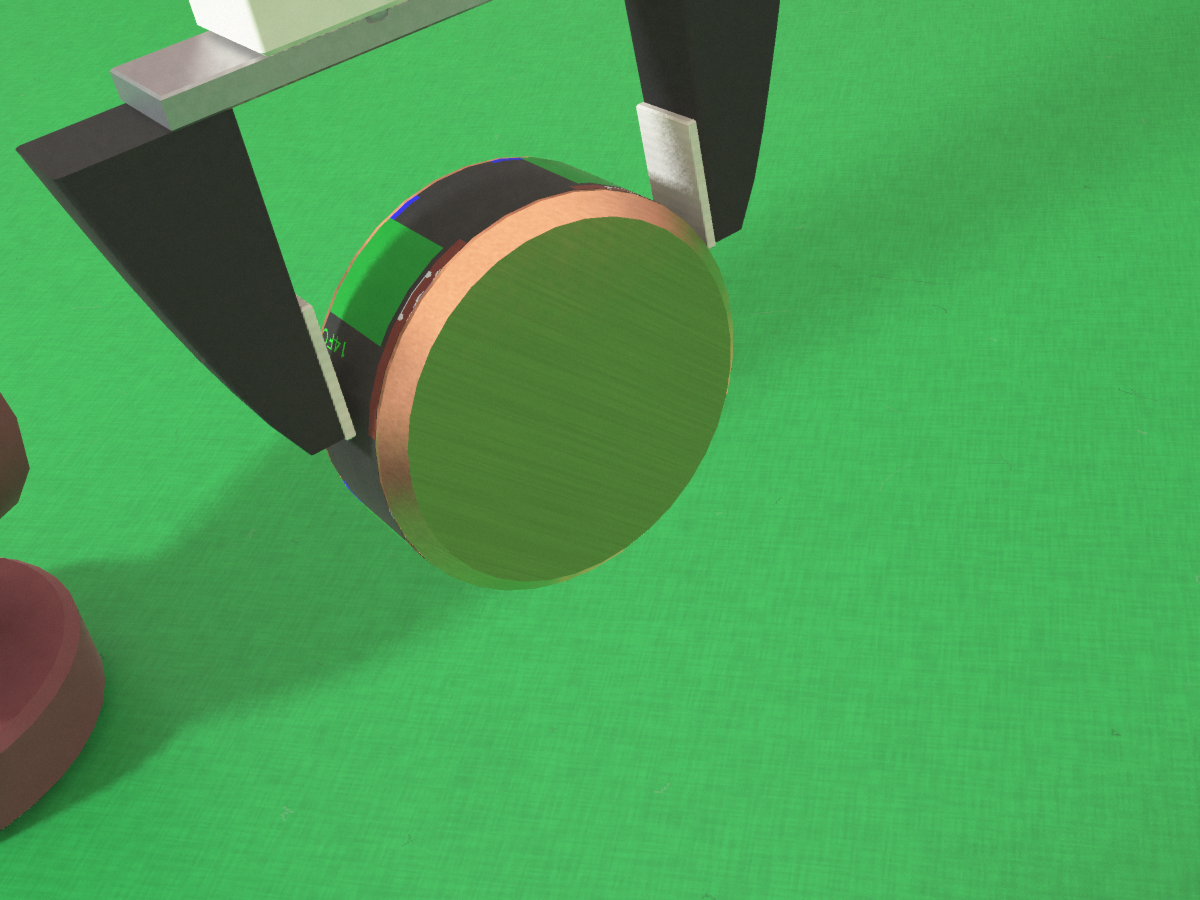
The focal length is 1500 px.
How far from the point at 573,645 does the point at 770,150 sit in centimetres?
39.1

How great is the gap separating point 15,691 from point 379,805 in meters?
0.13

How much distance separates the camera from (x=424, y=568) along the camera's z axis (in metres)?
0.58

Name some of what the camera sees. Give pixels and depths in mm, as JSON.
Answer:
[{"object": "can", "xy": [527, 369], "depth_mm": 284}]

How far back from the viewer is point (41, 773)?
1.658ft

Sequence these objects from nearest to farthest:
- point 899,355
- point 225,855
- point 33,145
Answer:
point 33,145 < point 225,855 < point 899,355

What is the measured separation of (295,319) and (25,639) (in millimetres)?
318

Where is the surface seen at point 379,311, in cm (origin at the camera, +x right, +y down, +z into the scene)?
(-4.1, -2.6, 27.7)

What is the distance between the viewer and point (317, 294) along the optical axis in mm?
769

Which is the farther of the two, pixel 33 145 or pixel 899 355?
pixel 899 355

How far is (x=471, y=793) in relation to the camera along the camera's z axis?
19.23 inches

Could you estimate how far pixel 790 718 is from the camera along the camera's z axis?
0.50 m

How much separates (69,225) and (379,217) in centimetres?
19.4

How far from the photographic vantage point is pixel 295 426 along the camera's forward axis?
0.883ft

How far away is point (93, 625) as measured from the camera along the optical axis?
582 millimetres

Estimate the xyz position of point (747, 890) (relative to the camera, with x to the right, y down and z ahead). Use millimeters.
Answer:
(44, 131, 444)

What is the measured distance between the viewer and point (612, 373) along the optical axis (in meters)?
0.30

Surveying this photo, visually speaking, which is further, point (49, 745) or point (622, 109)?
point (622, 109)
